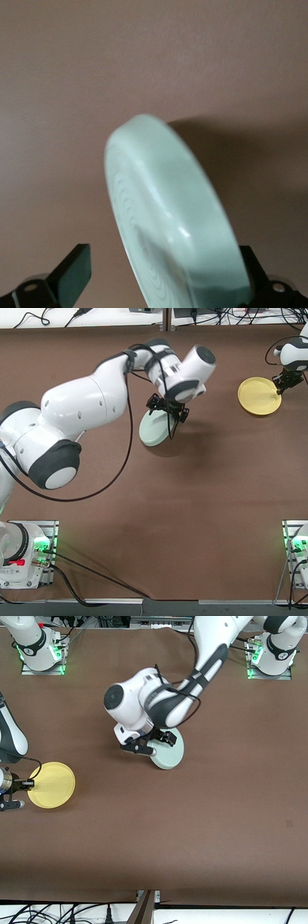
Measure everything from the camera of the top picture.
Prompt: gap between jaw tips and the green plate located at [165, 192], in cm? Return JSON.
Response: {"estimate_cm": 7.3}

